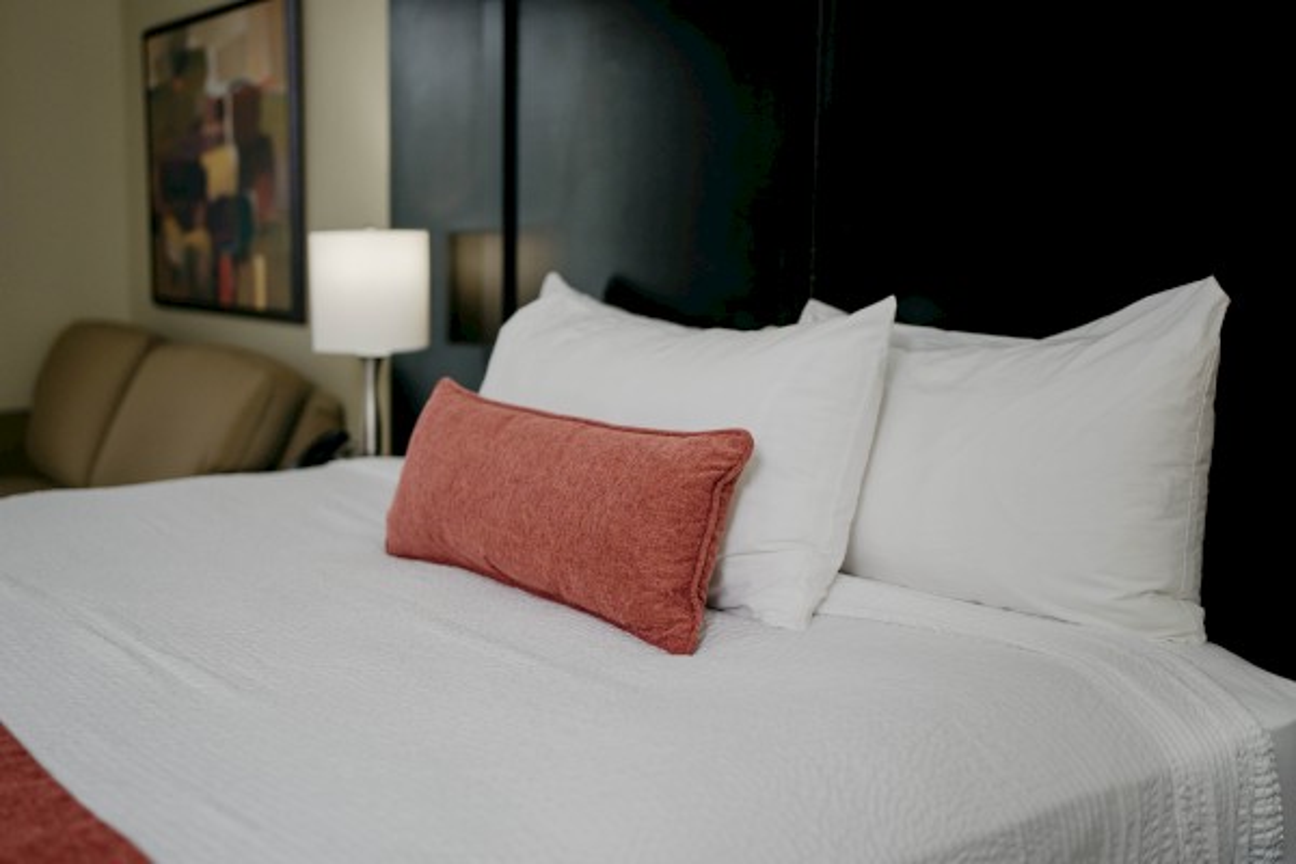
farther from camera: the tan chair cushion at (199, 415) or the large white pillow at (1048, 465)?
The tan chair cushion
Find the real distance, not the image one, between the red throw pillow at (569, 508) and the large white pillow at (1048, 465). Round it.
About 0.7 m
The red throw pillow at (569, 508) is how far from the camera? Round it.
About 2.8 m
